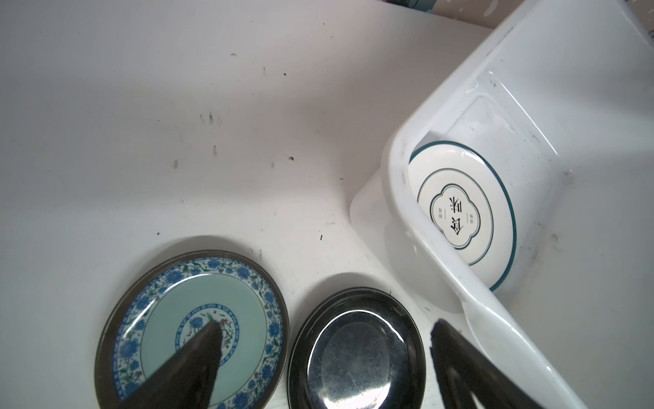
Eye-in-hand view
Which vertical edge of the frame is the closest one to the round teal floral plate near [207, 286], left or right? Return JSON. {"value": "left"}
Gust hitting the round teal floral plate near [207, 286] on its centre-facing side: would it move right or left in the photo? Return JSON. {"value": "left"}
